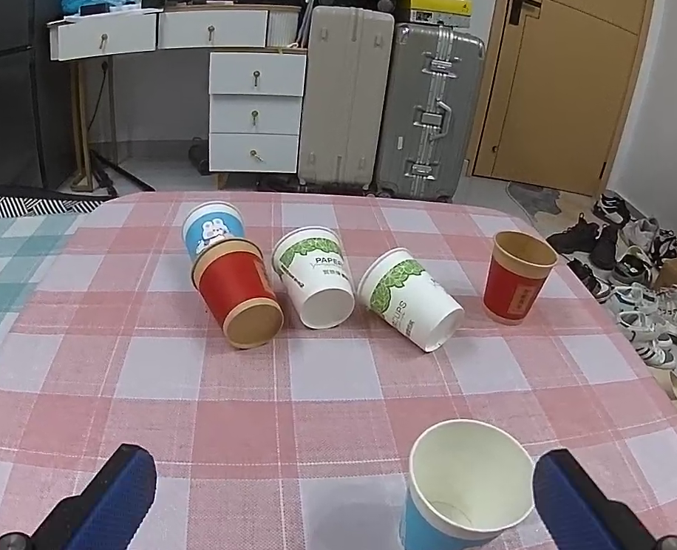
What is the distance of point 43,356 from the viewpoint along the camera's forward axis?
40.3cm

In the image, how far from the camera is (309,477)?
338mm

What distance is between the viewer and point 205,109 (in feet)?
7.64

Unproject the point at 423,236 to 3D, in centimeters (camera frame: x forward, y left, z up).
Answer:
(72.1, -13.5, 6.3)

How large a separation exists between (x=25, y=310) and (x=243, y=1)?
5.782 feet

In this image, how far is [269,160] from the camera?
1964mm

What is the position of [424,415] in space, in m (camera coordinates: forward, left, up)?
(0.406, -0.081, -0.131)

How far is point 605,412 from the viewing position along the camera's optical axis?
42.9cm

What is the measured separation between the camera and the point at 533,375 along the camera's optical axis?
47.3 cm

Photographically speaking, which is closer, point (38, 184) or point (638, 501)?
point (638, 501)

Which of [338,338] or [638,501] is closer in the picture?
[638,501]

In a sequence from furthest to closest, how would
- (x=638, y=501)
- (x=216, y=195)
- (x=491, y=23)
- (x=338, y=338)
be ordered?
(x=491, y=23) > (x=216, y=195) > (x=338, y=338) > (x=638, y=501)

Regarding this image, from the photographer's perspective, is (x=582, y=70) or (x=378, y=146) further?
(x=582, y=70)

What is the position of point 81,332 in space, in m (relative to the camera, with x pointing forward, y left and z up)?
(0.441, 0.283, -0.056)

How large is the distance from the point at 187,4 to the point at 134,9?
0.783 ft

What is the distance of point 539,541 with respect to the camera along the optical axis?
29.7 centimetres

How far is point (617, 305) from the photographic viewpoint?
63.65 inches

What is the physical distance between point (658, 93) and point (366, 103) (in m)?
2.24

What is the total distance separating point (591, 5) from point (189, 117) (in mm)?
2601

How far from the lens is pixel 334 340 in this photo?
19.04 inches

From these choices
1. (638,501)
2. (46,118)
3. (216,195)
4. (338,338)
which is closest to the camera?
(638,501)

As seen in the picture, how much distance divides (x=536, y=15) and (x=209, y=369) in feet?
9.39

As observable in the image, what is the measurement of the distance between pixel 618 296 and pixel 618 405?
4.873ft
